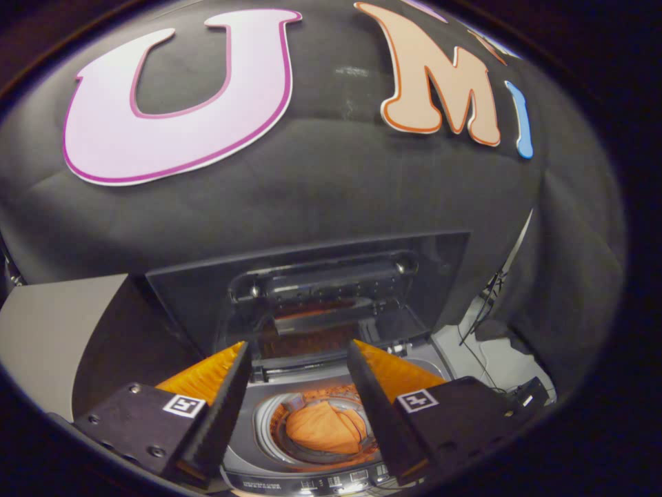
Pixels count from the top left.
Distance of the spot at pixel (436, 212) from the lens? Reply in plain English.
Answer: It's roughly 11.1in from the lens.
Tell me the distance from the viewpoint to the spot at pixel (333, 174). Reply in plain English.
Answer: Around 8.5in.
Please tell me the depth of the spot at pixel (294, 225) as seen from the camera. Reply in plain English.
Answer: Around 9.0in.
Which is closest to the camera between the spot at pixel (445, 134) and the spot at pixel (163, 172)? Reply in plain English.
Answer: Should be the spot at pixel (163, 172).
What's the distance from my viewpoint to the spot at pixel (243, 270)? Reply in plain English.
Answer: I'd estimate 8.7in.
